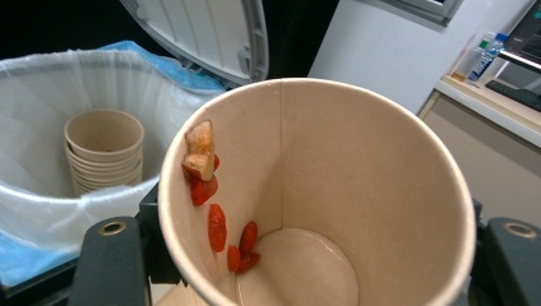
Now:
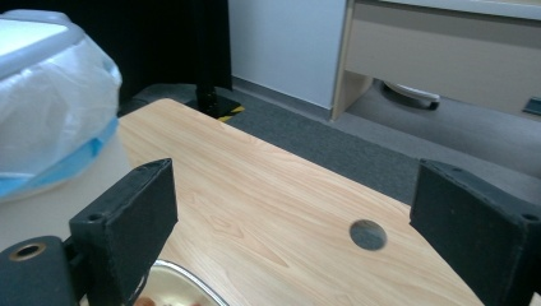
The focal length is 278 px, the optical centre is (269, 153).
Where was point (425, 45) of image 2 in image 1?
[496, 166]
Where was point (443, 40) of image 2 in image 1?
[517, 170]
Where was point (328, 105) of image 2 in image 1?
hidden
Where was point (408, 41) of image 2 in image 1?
[479, 155]
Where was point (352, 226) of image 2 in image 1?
out of view
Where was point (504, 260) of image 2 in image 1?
on the gripper
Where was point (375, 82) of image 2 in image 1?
hidden
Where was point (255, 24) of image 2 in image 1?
[333, 74]
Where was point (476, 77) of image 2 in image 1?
[540, 221]
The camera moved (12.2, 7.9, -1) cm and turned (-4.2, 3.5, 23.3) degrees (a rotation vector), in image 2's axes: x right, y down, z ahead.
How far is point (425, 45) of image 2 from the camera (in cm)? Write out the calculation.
Same point in image 1: (496, 166)
Lens distortion: small
With the camera's turn undone = (496, 166) rotated by (4.2, -3.5, -23.3) degrees = (455, 62)
Parallax in x = 455 − 425 = 30 px
Pixels from centre = 455 − 269 = 186 px
Depth = (focal length × move right − pixels from centre × move ahead) ÷ parallax = (278 × 12.2 − 186 × (-1)) ÷ 30 = (3391.6 − (-186)) ÷ 30 = 3577.6 ÷ 30 = 119.3 cm
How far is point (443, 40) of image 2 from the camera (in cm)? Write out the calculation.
Same point in image 1: (517, 170)
Lens distortion: small
With the camera's turn undone = (517, 170) rotated by (4.2, -3.5, -23.3) degrees = (474, 58)
Parallax in x = 474 − 443 = 31 px
Pixels from centre = 474 − 269 = 205 px
Depth = (focal length × move right − pixels from centre × move ahead) ÷ parallax = (278 × 12.2 − 205 × (-1)) ÷ 31 = (3391.6 − (-205)) ÷ 31 = 3596.6 ÷ 31 = 116.0 cm
